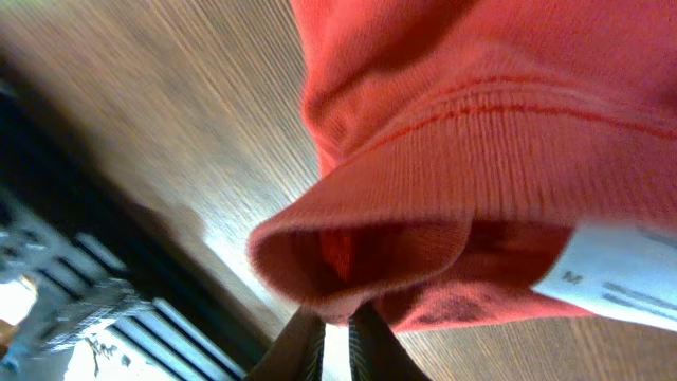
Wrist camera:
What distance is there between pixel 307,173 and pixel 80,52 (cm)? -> 9.0 cm
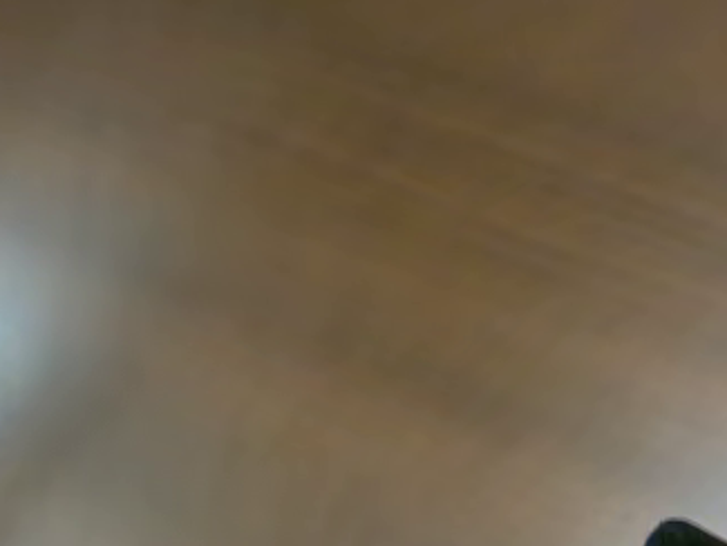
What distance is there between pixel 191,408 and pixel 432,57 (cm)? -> 14.8 cm
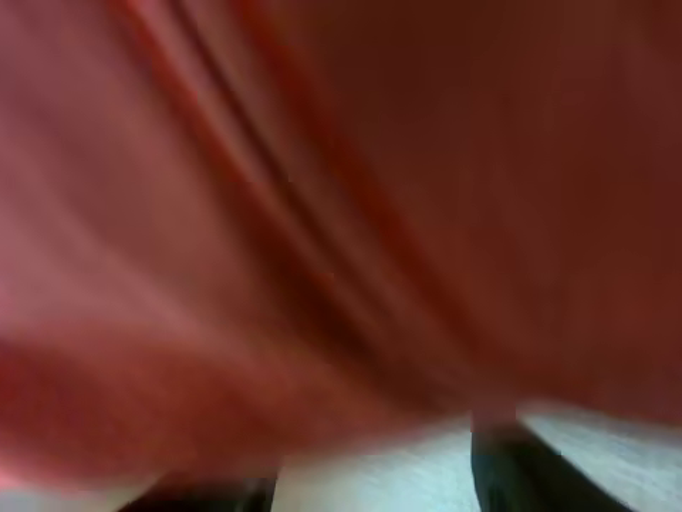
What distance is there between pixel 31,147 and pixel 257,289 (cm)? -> 5.6 cm
